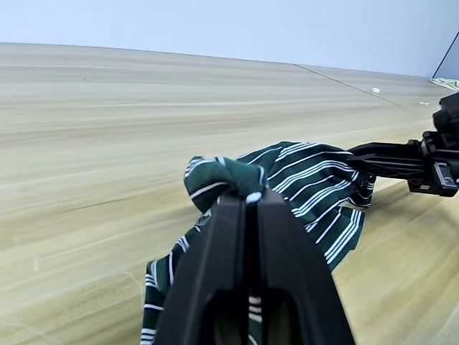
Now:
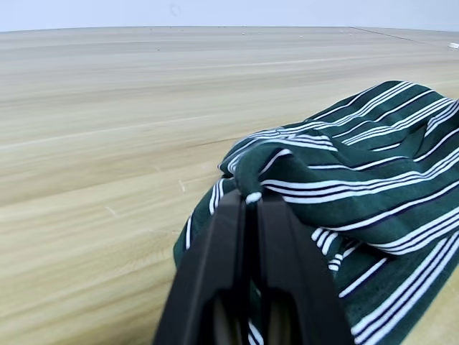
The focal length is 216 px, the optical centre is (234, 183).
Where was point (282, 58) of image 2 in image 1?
[209, 100]
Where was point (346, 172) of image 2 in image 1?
hidden
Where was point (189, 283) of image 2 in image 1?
on the gripper
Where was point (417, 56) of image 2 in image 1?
[337, 102]
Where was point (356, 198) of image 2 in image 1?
hidden
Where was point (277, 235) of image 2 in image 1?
on the gripper
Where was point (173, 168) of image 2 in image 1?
[35, 240]
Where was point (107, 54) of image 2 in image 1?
[20, 85]
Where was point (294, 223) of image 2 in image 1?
on the gripper
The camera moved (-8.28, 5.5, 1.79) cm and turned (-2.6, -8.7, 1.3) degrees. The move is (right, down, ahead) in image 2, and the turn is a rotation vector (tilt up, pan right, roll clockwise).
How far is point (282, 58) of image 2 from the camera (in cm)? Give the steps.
Same point in image 1: (209, 100)
Lens distortion: small
With the camera's turn undone = (209, 100) rotated by (2.6, 8.7, -1.3) degrees = (240, 89)
Shift in x = 240 - 282 = -42 px
Pixels from centre = 240 - 234 = 6 px
Depth = (focal length * move right - pixels from centre * move ahead) / shift = (216 * (-8.28) - 6 * 1.79) / (-42) = (-1788.48 - 10.74) / (-42) = -1799.22 / (-42) = 42.8 cm
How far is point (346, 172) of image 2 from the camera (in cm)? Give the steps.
Same point in image 1: hidden, so can't triangulate
Depth ~ 14.3 cm
